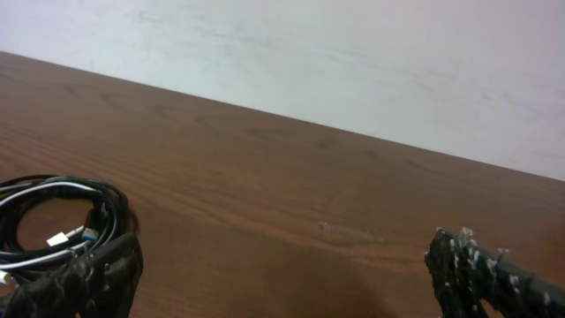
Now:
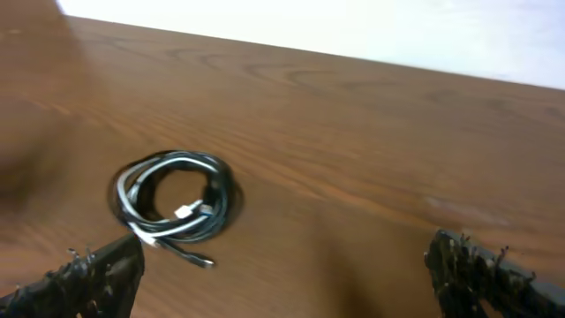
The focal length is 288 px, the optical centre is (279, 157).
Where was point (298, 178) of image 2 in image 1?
[200, 206]
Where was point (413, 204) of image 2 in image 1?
[308, 227]
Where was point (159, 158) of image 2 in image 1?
[31, 183]
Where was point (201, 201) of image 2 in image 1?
[84, 228]
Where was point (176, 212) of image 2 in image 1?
[48, 240]
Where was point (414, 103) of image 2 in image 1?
[307, 148]
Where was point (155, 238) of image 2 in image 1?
[7, 271]
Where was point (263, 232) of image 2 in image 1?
[157, 259]
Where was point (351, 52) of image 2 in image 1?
[255, 106]
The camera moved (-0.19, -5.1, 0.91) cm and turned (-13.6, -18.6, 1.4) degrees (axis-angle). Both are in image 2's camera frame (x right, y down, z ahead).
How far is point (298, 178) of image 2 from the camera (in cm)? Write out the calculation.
In image 1: (200, 206)
Lens distortion: small
Without the rotation = (200, 206) rotated by (13.6, 18.6, -1.4) degrees = (297, 137)
Parallax in y = 137 - 178 = -41 px
Pixels from centre = 137 - 157 = -20 px
Depth = (focal length · move down - pixels from centre · move ahead) / parallax = (288 · (-5.1) - (-20) · 0.91) / (-41) = (-1468.8 - (-18.2)) / (-41) = -1450.6 / (-41) = 35.4 cm
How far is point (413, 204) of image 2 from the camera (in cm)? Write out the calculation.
In image 1: (308, 227)
Lens distortion: small
Without the rotation = (308, 227) rotated by (13.6, 18.6, -1.4) degrees = (408, 158)
Parallax in y = 158 - 204 = -46 px
Pixels from centre = 158 - 157 = 1 px
Depth = (focal length · move down - pixels from centre · move ahead) / parallax = (288 · (-5.1) - 1 · 0.91) / (-46) = (-1468.8 - 0.91) / (-46) = -1469.71 / (-46) = 32.0 cm
